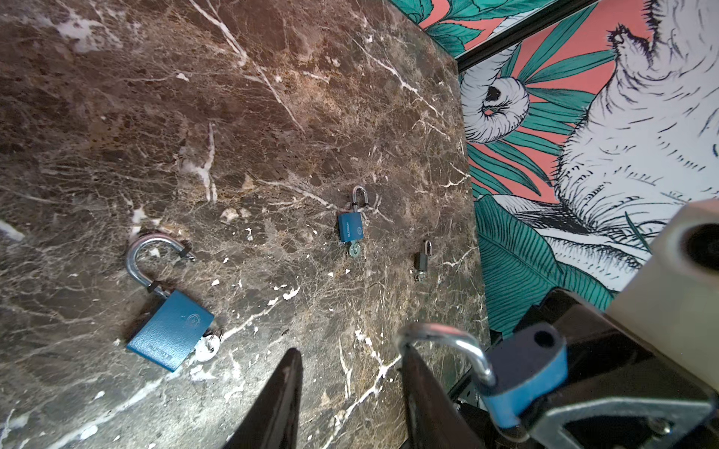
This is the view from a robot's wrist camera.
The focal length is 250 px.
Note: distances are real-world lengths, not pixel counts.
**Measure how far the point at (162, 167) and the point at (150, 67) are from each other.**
8.0 cm.

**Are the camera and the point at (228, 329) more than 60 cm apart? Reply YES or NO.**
NO.

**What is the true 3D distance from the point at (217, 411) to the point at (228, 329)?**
6.3 cm.

